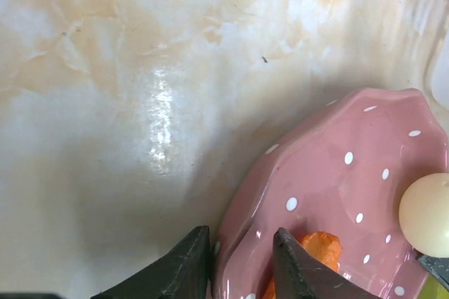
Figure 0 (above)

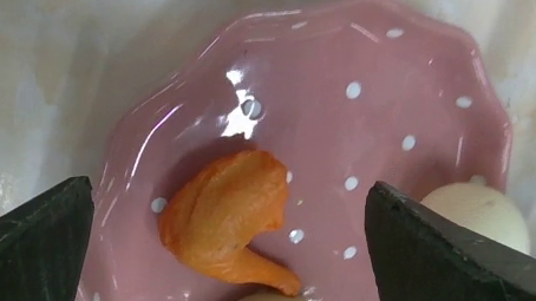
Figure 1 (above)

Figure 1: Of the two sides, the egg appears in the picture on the right.
